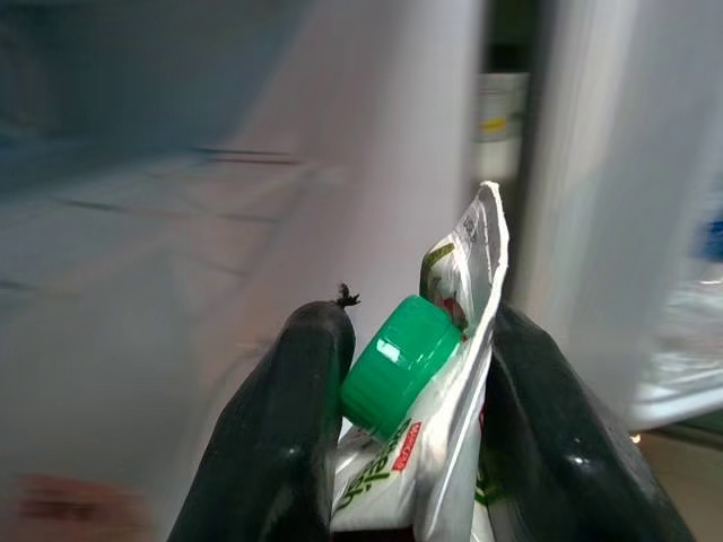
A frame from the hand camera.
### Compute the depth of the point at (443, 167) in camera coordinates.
The depth is 30.4 centimetres.

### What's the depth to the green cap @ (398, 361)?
It's about 7.4 centimetres away.

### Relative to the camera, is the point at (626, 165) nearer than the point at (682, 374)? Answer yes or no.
Yes.

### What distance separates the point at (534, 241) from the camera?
30.7 centimetres.

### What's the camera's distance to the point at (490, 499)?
6.8 centimetres from the camera.

